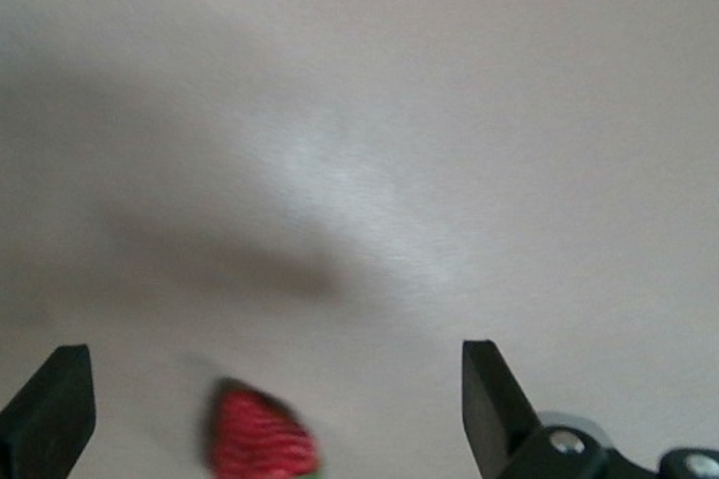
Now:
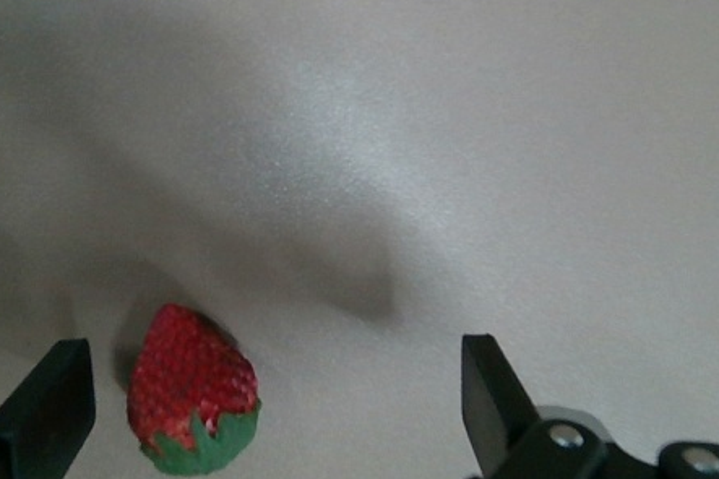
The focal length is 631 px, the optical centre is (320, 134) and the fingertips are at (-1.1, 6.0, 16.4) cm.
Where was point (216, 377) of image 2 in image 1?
[282, 447]
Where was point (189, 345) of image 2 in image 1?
[257, 425]
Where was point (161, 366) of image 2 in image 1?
[236, 445]
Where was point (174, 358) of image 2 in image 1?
[246, 437]
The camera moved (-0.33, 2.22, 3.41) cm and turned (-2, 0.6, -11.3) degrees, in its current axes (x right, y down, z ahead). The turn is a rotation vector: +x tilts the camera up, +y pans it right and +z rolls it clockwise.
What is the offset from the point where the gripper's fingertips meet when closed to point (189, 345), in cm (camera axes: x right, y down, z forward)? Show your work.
In image 1: (257, 425)
Lens distortion: small
With the camera's turn undone = (257, 425) rotated by (2, -0.6, 11.3) degrees = (198, 381)
Disparity in y = 381 - 345 = 36 px
Pixels from centre = 381 - 134 = 247 px
Depth = (focal length * move down - pixels from centre * move ahead) / disparity = (631 * 2.22 - 247 * 3.41) / 36 = (1400.82 - 842.27) / 36 = 558.55 / 36 = 15.5 cm
Right of the camera = (x - centre x) * depth / focal length = (189 - 320) * 15.5 / 631 = -3.2 cm
Down from the camera = (y - centre y) * depth / focal length = (345 - 134) * 15.5 / 631 = 5.2 cm
From the fingertips = (right, down, depth) - fingertips = (-3.2, 5.2, 15.5) - (-1.1, 6.0, 16.4) = (-2.1, -0.8, -0.9) cm
Between the fingers? maybe
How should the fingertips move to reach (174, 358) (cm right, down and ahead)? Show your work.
In image 1: (246, 437)
Lens distortion: small, but there's too little parallax to triangulate reliably
Estimated depth ~ 14.6 cm
Right of the camera = (x - centre x) * depth / focal length = (174 - 320) * 14.6 / 631 = -3.4 cm
Down from the camera = (y - centre y) * depth / focal length = (358 - 134) * 14.6 / 631 = 5.2 cm
From the fingertips = (right, down, depth) - fingertips = (-3.4, 5.2, 14.6) - (-1.1, 6.0, 16.4) = (-2.3, -0.8, -1.8) cm
Between the fingers? maybe
